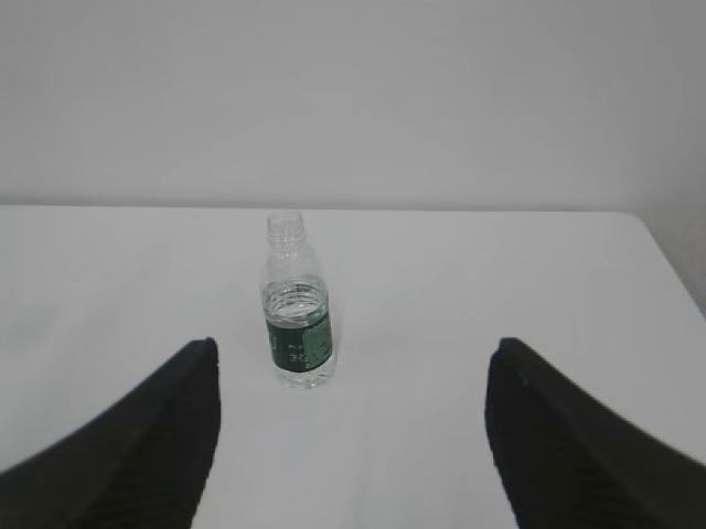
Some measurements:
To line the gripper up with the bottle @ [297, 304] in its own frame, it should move 40 millimetres to the left and 160 millimetres down.
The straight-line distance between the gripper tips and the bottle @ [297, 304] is 337 millimetres.
